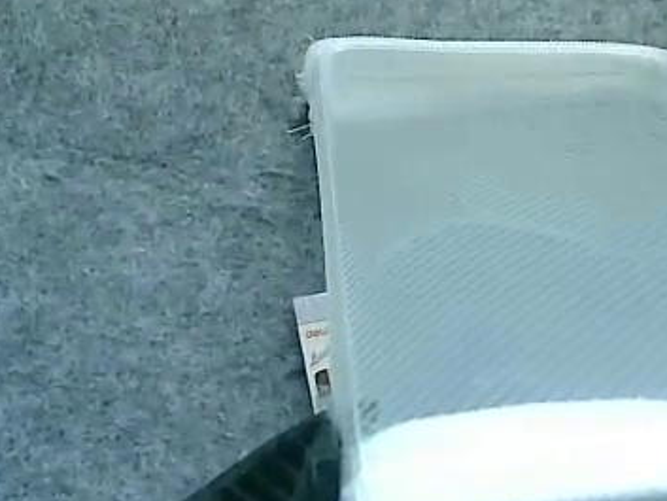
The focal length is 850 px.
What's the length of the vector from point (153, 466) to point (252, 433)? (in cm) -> 3.4 cm
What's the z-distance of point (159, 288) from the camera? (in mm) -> Maybe 284 mm.
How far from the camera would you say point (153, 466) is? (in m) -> I'd estimate 0.277 m.
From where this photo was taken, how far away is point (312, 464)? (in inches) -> About 4.6 in.
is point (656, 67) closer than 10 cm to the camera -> nope
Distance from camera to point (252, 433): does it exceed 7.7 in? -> yep
